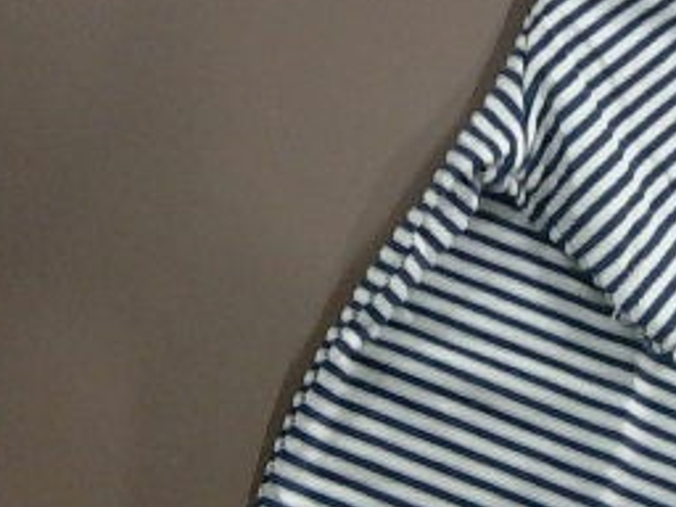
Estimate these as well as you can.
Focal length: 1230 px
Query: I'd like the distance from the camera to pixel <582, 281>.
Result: Approx. 335 millimeters.
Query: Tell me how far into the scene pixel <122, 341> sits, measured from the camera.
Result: Approx. 328 millimeters.
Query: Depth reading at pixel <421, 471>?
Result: Approx. 322 millimeters.
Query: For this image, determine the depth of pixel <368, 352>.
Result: Approx. 329 millimeters.
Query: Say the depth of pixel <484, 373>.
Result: Approx. 329 millimeters.
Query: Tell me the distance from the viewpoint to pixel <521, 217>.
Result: Approx. 337 millimeters.
